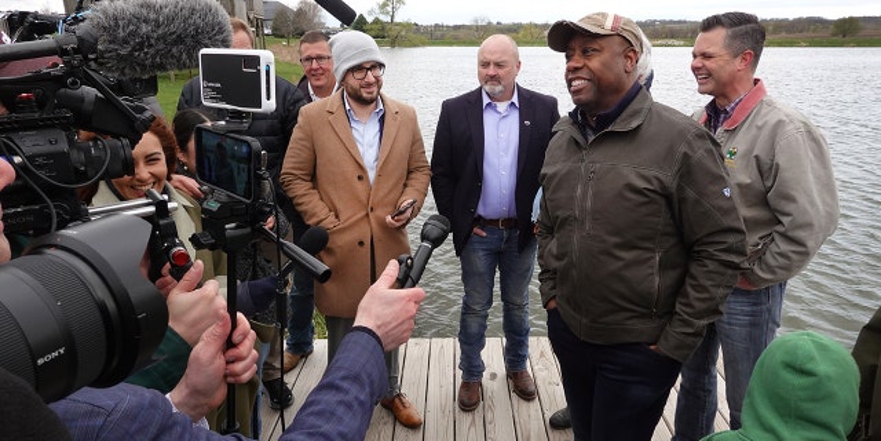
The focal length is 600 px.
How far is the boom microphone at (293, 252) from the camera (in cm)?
139.9
